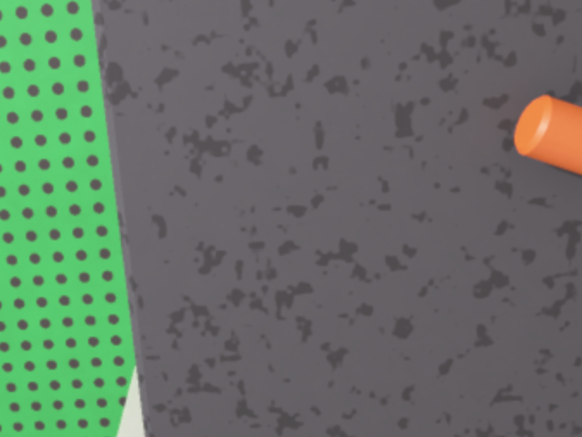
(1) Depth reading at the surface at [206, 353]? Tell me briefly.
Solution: Roughly 17.0 cm.
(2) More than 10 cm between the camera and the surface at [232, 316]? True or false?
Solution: True.
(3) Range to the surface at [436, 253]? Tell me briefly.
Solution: Its depth is about 16.6 cm.
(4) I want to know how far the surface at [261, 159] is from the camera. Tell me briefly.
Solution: Maybe 15.8 cm.
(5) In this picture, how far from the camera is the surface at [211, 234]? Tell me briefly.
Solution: About 16.2 cm.
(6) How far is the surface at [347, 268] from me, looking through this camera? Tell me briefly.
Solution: Approximately 16.6 cm.
